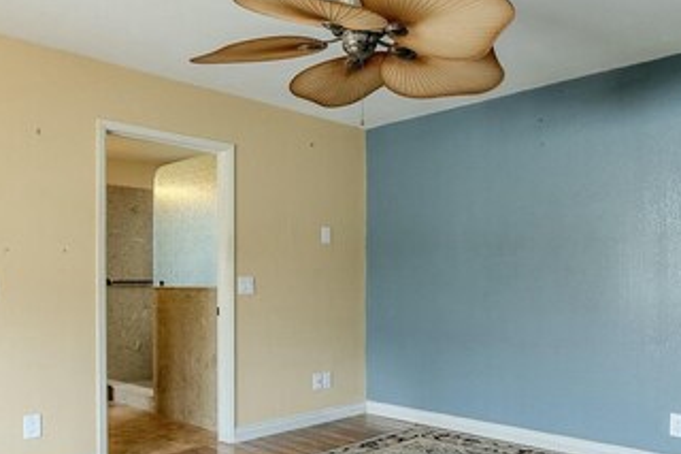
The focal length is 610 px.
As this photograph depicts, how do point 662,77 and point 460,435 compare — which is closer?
point 662,77

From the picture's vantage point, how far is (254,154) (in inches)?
178

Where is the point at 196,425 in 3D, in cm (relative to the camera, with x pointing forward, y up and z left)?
(476, -157, 111)

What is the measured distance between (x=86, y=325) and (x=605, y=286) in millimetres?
3133

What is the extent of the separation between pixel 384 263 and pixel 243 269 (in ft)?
4.05

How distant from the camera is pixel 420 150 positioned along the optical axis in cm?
483

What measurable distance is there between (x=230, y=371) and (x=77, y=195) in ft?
4.97

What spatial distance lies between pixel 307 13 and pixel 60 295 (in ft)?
7.97

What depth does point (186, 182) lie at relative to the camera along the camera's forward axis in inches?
228

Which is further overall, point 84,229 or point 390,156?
point 390,156

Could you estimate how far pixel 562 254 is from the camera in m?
3.88

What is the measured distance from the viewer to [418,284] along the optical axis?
4.74m

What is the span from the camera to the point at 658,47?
337 centimetres

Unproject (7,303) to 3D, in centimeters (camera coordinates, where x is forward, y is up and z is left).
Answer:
(338, -42, 175)

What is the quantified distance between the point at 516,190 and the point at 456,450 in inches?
71.5

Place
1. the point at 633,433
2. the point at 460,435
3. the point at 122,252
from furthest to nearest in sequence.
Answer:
the point at 122,252, the point at 460,435, the point at 633,433

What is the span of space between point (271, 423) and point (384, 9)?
3.33m

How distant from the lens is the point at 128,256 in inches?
263

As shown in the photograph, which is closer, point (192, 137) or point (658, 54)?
point (658, 54)

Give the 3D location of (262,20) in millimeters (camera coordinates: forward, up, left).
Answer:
(3169, 1009, 367)

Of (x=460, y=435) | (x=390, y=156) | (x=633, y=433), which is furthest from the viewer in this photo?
(x=390, y=156)

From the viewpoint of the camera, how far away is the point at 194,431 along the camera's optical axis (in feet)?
15.0

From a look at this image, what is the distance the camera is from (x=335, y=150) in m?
5.05
